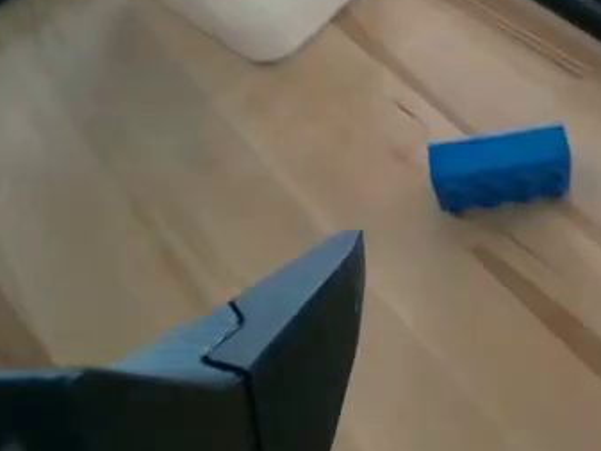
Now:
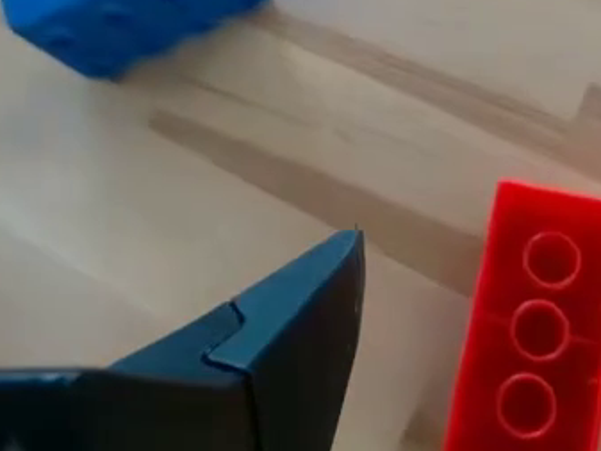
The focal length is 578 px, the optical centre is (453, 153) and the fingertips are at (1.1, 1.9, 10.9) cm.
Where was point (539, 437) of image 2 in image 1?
out of view
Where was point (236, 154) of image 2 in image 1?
[524, 289]
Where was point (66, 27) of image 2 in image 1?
[457, 185]
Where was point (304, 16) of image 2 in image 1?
[585, 211]
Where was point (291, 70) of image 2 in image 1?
[572, 243]
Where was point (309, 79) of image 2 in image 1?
[582, 254]
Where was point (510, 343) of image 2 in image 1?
out of view
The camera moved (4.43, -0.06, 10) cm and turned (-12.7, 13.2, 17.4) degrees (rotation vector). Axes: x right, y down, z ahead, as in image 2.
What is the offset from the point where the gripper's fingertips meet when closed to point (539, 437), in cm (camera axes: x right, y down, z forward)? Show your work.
Same point in image 1: out of view, so can't triangulate
Depth by eye ≈ 12.1 cm
Right of the camera = (x − centre x) × depth / focal length = (539 − 453) × 12.1 / 578 = 1.8 cm
Down from the camera = (y − centre y) × depth / focal length = (437 − 153) × 12.1 / 578 = 5.9 cm
Offset = (right, down, depth) − fingertips = (1.8, 5.9, 12.1) − (1.1, 1.9, 10.9) = (0.7, 4.0, 1.2) cm
Between the fingers? no
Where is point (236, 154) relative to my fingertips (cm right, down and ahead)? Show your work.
Same point in image 1: (524, 289)
Lens distortion: small
Corrected for the turn = (524, 289) rotated by (12.7, -13.2, -17.4) degrees = (409, 153)
Disparity in x = 409 − 236 = 173 px
Pixels from centre = 409 − 453 = -44 px
Depth = (focal length × move right − pixels from centre × move ahead) / disparity = (578 × 4.43 − (-44) × 10) / 173 = (2560.54 − (-440)) / 173 = 3000.54 / 173 = 17.3 cm
Right of the camera = (x − centre x) × depth / focal length = (236 − 453) × 17.3 / 578 = -6.5 cm
Down from the camera = (y − centre y) × depth / focal length = (154 − 153) × 17.3 / 578 = 0.0 cm
Offset = (right, down, depth) − fingertips = (-6.5, 0.0, 17.3) − (1.1, 1.9, 10.9) = (-7.6, -1.9, 6.4) cm
Between the fingers? no
